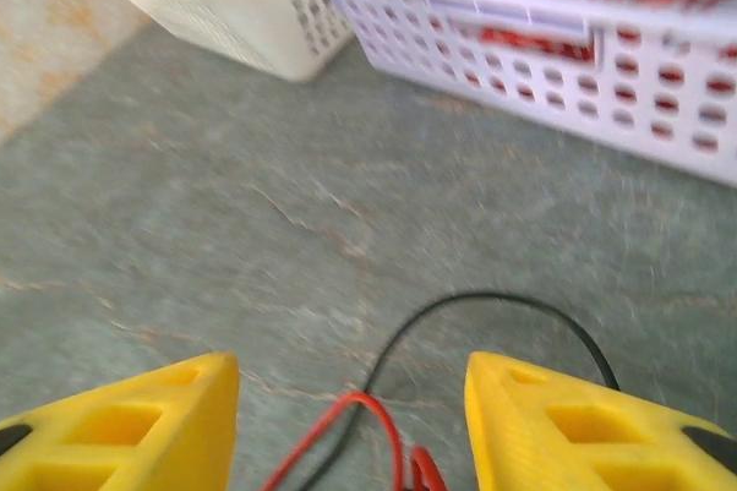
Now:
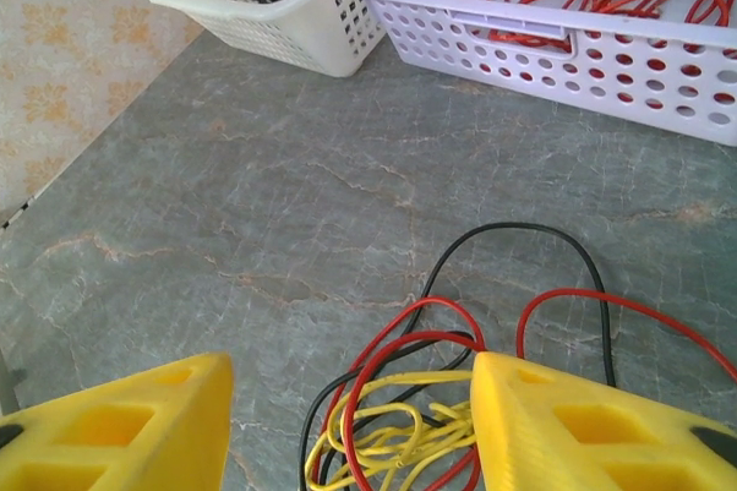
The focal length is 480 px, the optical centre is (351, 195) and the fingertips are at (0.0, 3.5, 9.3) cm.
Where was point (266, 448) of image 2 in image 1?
out of view
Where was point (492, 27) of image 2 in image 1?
[485, 22]
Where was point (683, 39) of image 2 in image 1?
out of view
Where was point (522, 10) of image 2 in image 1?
out of view
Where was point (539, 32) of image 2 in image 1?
[550, 29]
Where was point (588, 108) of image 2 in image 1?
[606, 142]
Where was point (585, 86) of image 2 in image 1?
[607, 112]
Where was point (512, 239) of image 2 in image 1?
[496, 318]
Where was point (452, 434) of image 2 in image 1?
out of view
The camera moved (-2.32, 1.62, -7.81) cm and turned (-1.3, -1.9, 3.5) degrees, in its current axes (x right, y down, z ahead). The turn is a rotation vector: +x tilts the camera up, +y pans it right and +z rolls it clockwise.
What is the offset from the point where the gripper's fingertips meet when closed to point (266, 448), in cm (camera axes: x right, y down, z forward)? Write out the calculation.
Match in image 1: out of view, so can't triangulate
Depth by eye: about 26.2 cm
Right of the camera = (x - centre x) * depth / focal length = (266 - 351) * 26.2 / 480 = -4.6 cm
Down from the camera = (y - centre y) * depth / focal length = (448 - 195) * 26.2 / 480 = 13.8 cm
From the fingertips = (right, down, depth) - fingertips = (-4.6, 13.8, 26.2) - (0.0, 3.5, 9.3) = (-4.6, 10.3, 16.9) cm
Between the fingers? no
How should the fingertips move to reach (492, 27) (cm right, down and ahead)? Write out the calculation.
Match in image 1: (485, 22)
Lens distortion: small
Corrected for the turn = (485, 22) rotated by (1.3, 1.9, -3.5) degrees = (492, -1)
Parallax in y = -1 - 27 = -28 px
Pixels from centre = -1 - 195 = -196 px
Depth = (focal length * move down - pixels from centre * move ahead) / parallax = (480 * 1.62 - (-196) * (-7.81)) / (-28) = (777.6 - 1530.76) / (-28) = -753.16 / (-28) = 26.9 cm
Right of the camera = (x - centre x) * depth / focal length = (492 - 351) * 26.9 / 480 = 7.9 cm
Down from the camera = (y - centre y) * depth / focal length = (27 - 195) * 26.9 / 480 = -9.4 cm
From the fingertips = (right, down, depth) - fingertips = (7.9, -9.4, 26.9) - (0.0, 3.5, 9.3) = (7.9, -12.9, 17.6) cm
Between the fingers? no
